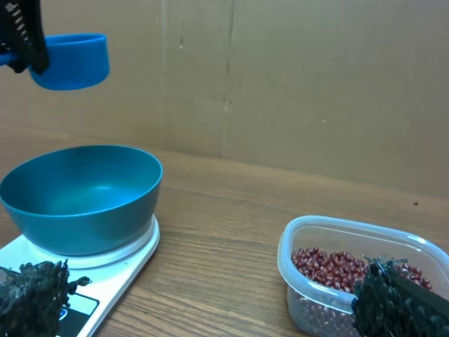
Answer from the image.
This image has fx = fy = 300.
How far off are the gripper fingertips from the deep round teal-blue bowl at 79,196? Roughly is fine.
From the fingertips, the distance to the deep round teal-blue bowl comes to 0.36 meters.
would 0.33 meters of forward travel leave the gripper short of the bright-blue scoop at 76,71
No.
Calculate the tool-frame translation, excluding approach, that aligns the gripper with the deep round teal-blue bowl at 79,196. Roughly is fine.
To center the deep round teal-blue bowl at 79,196 on the tool axis, the gripper moves 0.18 meters left and 0.13 meters down.
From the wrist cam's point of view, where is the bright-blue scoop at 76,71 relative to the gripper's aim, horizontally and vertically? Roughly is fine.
For the TCP to aim directly at the bright-blue scoop at 76,71, the required in-plane correction is 0.14 meters left and 0.03 meters up.
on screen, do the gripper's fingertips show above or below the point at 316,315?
In the image, the gripper's fingertips are above the point at 316,315.
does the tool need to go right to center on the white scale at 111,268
No.
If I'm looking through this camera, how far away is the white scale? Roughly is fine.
Seen from the camera, the white scale lies at a depth of 0.32 meters.
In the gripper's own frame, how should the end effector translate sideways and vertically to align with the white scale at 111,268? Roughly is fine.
In the gripper's own frame, pointing the fingers straight at the white scale at 111,268 calls for a shift of 0.11 meters left and 0.16 meters down.
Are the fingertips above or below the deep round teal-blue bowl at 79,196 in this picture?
In the picture, the fingertips are below the deep round teal-blue bowl at 79,196.
